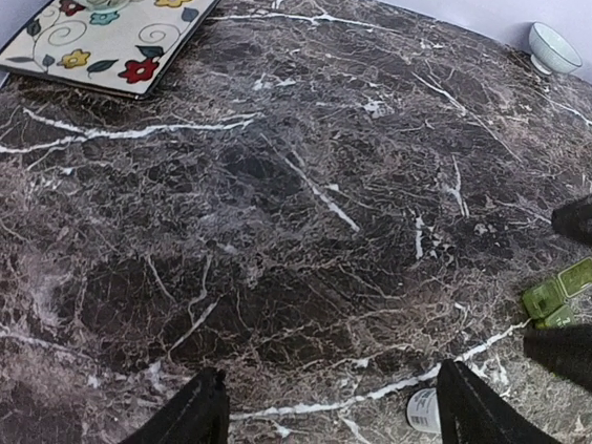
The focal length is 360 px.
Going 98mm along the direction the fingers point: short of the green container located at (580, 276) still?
yep
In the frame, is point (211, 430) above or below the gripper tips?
below
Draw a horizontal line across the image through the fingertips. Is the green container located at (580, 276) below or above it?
above
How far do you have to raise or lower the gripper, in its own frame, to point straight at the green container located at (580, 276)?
down 94mm
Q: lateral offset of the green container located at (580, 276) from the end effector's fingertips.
right 234mm
